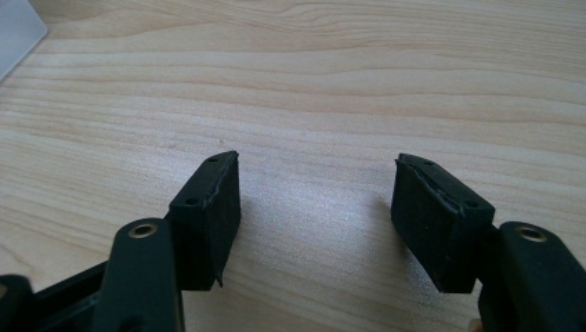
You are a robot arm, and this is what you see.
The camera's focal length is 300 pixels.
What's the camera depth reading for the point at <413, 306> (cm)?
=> 9.3 centimeters
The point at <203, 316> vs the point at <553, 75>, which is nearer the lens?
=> the point at <203, 316>
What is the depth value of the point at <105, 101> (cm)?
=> 13.2 centimeters
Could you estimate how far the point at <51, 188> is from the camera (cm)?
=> 11.1 centimeters
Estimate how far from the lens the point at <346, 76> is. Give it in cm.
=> 14.0 centimeters
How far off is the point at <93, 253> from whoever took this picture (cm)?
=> 9.9 centimeters
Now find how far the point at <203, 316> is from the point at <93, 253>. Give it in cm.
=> 4.4 centimeters
